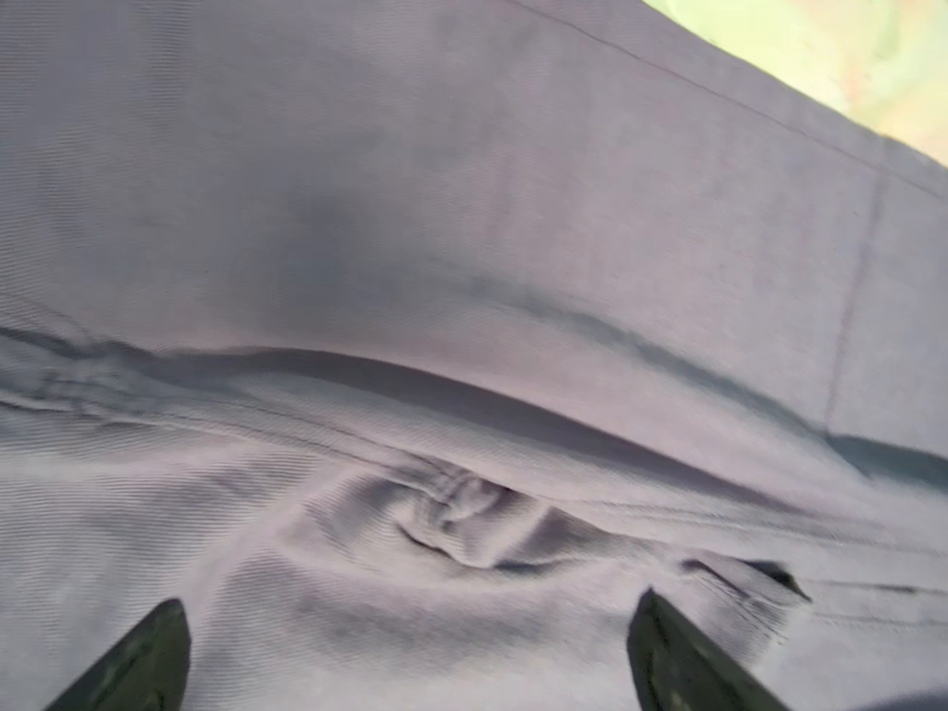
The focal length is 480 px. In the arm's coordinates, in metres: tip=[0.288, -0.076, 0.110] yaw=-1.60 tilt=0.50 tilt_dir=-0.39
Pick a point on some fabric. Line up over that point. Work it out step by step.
Fabric: pixel (299, 278)
Spot straight below the gripper: (357, 471)
Gap right in the picture ≈ -0.022 m
Gap up in the picture ≈ 0.070 m
Picture right, in the arm's axes = (cos(yaw), sin(yaw)) = (cos(-1.60), sin(-1.60)) = (-0.029, -1.000)
Picture up, in the arm's axes = (-sin(yaw), cos(yaw)) = (1.000, -0.029)
Move = gap right × picture right + gap up × picture up = -0.022 × (-0.029, -1.000) + 0.070 × (1.000, -0.029) = (0.071, 0.020) m
Goal = tip + move = (0.288, -0.076) + (0.071, 0.020) = (0.359, -0.056) m
Length of the move = √(0.071² + 0.020²) = 0.074 m
Lined up already (within 0.02 m)? 0.074 ≥ 0.02, so no
